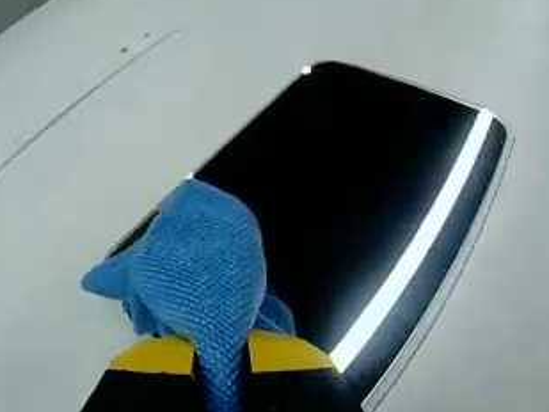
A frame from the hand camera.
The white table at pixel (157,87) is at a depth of three hundred twenty millimetres.
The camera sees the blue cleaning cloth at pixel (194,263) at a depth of one hundred sixteen millimetres.
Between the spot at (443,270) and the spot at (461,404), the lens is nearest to the spot at (461,404).
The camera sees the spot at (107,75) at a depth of three hundred fifty-seven millimetres.
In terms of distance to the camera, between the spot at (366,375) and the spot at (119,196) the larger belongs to the spot at (119,196).
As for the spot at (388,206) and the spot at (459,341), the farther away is the spot at (388,206).
